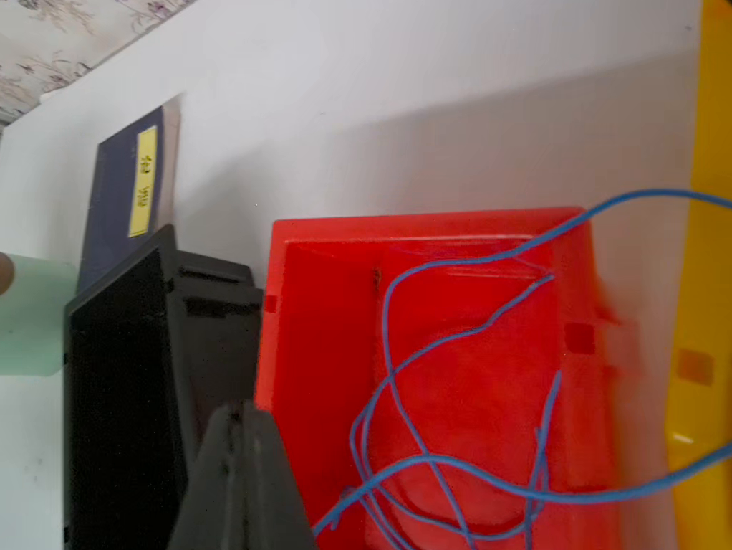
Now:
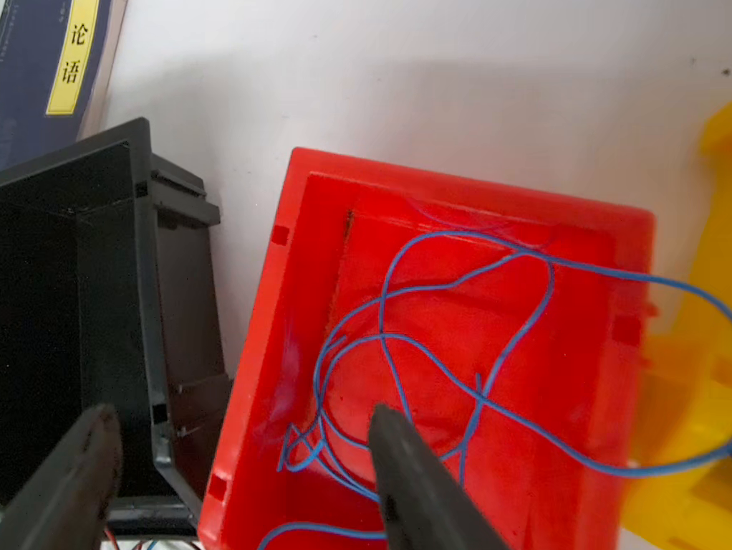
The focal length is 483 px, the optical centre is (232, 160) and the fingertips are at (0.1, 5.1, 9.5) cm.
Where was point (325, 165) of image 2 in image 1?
[302, 231]
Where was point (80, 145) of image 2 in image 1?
[130, 258]
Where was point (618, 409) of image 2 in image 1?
[586, 429]
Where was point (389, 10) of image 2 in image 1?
[381, 71]
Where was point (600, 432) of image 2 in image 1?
[575, 458]
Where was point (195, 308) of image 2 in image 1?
[243, 386]
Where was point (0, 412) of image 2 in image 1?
[98, 506]
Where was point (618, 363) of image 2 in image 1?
[576, 375]
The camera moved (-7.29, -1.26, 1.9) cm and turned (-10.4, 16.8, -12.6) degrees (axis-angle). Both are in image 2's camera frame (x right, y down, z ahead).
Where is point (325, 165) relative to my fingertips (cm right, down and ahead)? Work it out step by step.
Same point in image 1: (302, 231)
Lens distortion: small
Corrected for the turn = (302, 231) rotated by (10.4, -16.8, 12.6) degrees = (153, 141)
Shift in x = 153 − 325 = -172 px
Pixels from centre = 153 − 232 = -79 px
Depth = (focal length × move right − pixels from centre × move ahead) ÷ shift = (483 × (-7.29) − (-79) × 1.9) ÷ (-172) = (-3521.07 − (-150.1)) ÷ (-172) = -3370.97 ÷ (-172) = 19.6 cm
Right of the camera = (x − centre x) × depth ÷ focal length = (325 − 232) × 19.6 ÷ 483 = 3.8 cm
Down from the camera = (y − centre y) × depth ÷ focal length = (165 − 160) × 19.6 ÷ 483 = 0.2 cm
From the fingertips = (right, down, depth) − fingertips = (3.8, 0.2, 19.6) − (0.1, 5.1, 9.5) = (3.7, -4.9, 10.1) cm
If I closed now, would that point be between the fingertips? no
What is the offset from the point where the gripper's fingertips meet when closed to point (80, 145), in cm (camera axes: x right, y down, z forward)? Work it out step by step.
Same point in image 1: (130, 258)
Lens distortion: small
Corrected for the turn = (130, 258) rotated by (10.4, -16.8, 12.6) degrees = (-40, 132)
Shift in x = -40 − 80 = -120 px
Pixels from centre = -40 − 232 = -272 px
Depth = (focal length × move right − pixels from centre × move ahead) ÷ shift = (483 × (-7.29) − (-272) × 1.9) ÷ (-120) = (-3521.07 − (-516.8)) ÷ (-120) = -3004.27 ÷ (-120) = 25.0 cm
Right of the camera = (x − centre x) × depth ÷ focal length = (80 − 232) × 25.0 ÷ 483 = -7.9 cm
Down from the camera = (y − centre y) × depth ÷ focal length = (145 − 160) × 25.0 ÷ 483 = -0.8 cm
From the fingertips = (right, down, depth) − fingertips = (-7.9, -0.8, 25.0) − (0.1, 5.1, 9.5) = (-8.0, -5.9, 15.5) cm
If I closed now, would that point be between the fingertips? no
